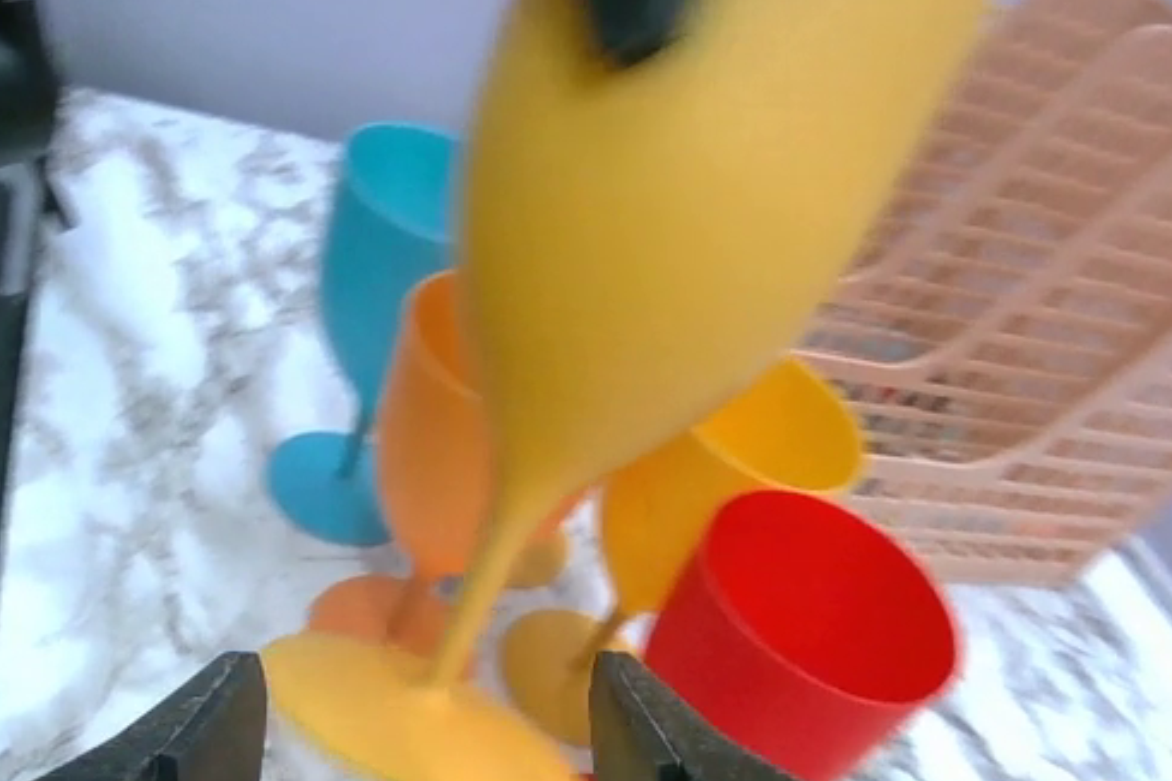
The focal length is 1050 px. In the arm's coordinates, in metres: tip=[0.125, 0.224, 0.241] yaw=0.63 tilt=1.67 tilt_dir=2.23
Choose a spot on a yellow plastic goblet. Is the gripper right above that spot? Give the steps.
Yellow plastic goblet: pixel (678, 179)
Where the gripper would land: below the picture
Offset right in the picture ~ 0.022 m
Offset up in the picture ~ 0.061 m
Picture right, in the arm's axes = (cos(yaw), sin(yaw)) = (cos(0.63), sin(0.63)) = (0.808, 0.589)
Picture up, in the arm's axes = (-sin(yaw), cos(yaw)) = (-0.589, 0.808)
Move = offset right * picture right + offset up * picture up = 0.022 * (0.808, 0.589) + 0.061 * (-0.589, 0.808) = (-0.018, 0.062) m
New position = tip + move = (0.125, 0.224) + (-0.018, 0.062) = (0.107, 0.286) m
Length of the move = sqrt((-0.018)**2 + 0.062**2) = 0.065 m
Lined up (within 0.02 m)? 0.065 >= 0.02, so no
